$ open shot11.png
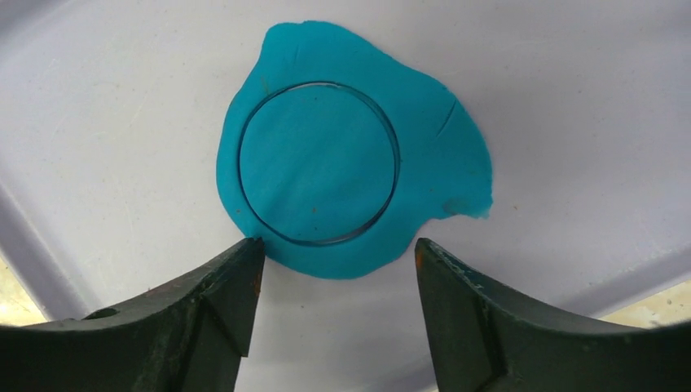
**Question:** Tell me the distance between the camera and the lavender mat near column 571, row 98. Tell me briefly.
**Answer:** Maybe 13.9 cm.

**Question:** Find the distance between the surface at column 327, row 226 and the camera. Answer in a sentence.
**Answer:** I'd estimate 14.8 cm.

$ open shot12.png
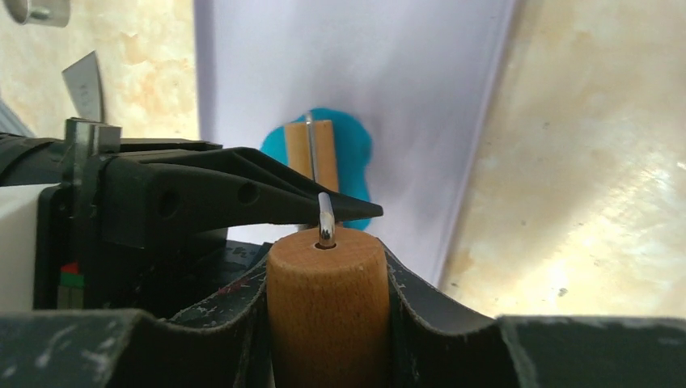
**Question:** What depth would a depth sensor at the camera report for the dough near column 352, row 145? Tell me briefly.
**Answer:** Roughly 23.3 cm.

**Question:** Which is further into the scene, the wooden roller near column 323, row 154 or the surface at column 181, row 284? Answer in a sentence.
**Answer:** That would be the wooden roller near column 323, row 154.

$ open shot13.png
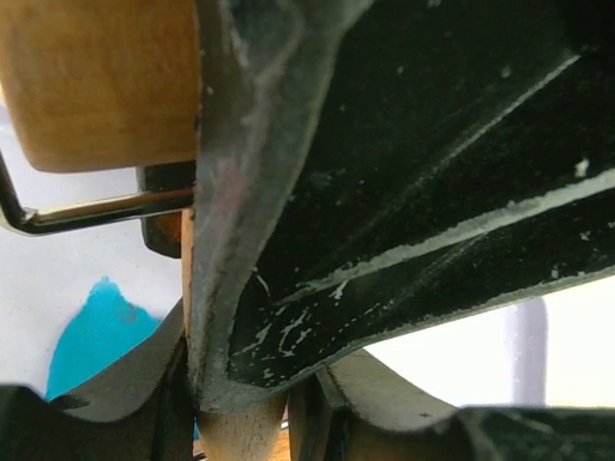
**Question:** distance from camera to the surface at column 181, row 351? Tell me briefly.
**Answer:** Roughly 9.7 cm from the viewpoint.

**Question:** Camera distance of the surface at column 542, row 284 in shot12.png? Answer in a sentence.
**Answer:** It's about 19.8 cm away.

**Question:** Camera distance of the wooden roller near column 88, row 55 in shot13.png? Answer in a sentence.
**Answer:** That's 4.9 cm.

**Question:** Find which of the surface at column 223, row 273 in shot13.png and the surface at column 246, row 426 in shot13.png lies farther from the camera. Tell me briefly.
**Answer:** Probably the surface at column 246, row 426 in shot13.png.

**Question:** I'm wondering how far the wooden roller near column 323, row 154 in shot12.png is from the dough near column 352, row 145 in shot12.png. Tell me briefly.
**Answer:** Roughly 5.2 cm in a straight line.

